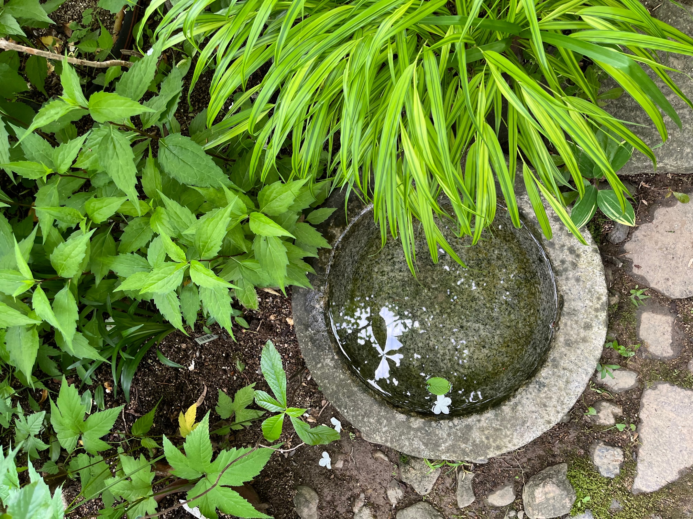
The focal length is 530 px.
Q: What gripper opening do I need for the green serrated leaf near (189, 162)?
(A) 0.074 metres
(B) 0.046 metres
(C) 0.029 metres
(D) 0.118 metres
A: (B) 0.046 metres
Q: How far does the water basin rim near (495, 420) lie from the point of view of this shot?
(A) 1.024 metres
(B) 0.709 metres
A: (B) 0.709 metres
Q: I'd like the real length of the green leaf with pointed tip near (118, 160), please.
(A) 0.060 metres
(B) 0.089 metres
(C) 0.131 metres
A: (B) 0.089 metres
